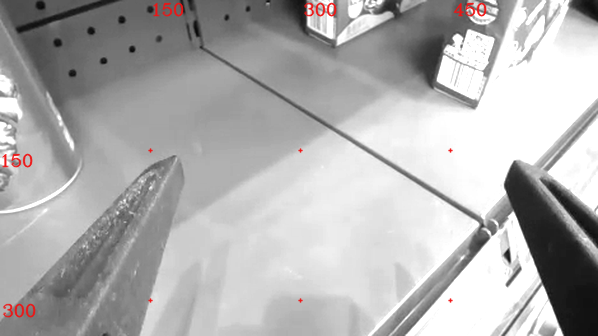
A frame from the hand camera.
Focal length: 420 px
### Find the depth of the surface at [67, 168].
25.9 cm.

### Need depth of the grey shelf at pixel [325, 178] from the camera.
26.2 cm.

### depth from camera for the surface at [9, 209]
24.4 cm.

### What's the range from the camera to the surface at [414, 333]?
19.6 cm.

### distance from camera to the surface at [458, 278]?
21.6 cm.

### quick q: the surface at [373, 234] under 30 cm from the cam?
Yes.

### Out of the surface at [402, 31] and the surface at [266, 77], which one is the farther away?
The surface at [402, 31].

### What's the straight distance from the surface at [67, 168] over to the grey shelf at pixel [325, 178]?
15.9 cm.

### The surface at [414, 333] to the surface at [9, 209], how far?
23.7 cm.

